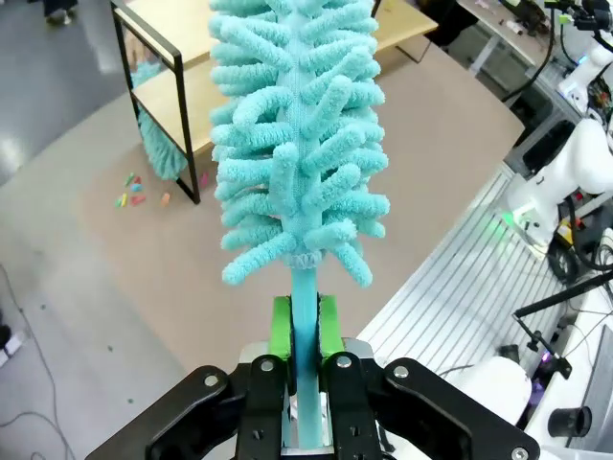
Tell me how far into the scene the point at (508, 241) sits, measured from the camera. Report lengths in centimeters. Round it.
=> Around 95 centimeters.
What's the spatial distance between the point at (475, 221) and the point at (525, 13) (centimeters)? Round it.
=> Close to 193 centimeters.
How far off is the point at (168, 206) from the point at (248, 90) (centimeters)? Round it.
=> Estimated: 59 centimeters.
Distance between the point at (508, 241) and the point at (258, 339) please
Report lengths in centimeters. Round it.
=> Best guess: 81 centimeters.
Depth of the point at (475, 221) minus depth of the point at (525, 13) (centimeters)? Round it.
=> Looks like -74 centimeters.
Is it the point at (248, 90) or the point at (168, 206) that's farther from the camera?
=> The point at (168, 206) lies farther out.
